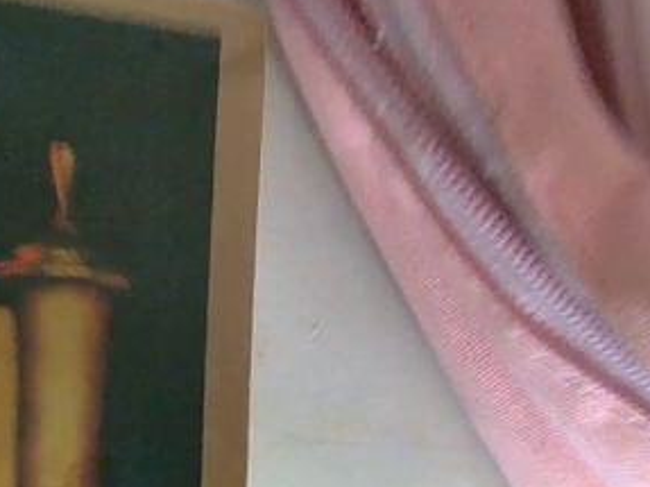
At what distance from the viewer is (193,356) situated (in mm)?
126

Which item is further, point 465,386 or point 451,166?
point 465,386

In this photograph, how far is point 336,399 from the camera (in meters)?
0.154

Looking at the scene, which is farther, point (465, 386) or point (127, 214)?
point (465, 386)

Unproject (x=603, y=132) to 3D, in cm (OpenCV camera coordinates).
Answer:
(3.7, -1.4, 12.2)

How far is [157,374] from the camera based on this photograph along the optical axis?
12.3 cm

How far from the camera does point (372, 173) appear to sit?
142 mm

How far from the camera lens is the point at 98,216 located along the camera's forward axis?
0.119 m

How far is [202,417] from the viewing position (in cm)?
12.6

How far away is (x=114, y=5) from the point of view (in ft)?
0.402

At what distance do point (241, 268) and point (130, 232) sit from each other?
0.70 inches

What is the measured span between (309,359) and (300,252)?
1.8cm

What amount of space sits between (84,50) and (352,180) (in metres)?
0.047

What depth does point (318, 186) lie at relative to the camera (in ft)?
0.495

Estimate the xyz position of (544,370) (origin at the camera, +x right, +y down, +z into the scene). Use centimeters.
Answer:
(3.4, 2.0, 13.8)

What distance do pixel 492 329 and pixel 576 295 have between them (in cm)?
1.9

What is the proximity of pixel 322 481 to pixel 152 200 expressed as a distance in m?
0.060

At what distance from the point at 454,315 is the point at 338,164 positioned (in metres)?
0.031

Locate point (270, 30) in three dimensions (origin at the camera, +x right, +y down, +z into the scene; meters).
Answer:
(-0.009, -0.033, 0.143)

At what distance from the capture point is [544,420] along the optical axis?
14.8 cm

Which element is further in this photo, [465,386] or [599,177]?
[465,386]
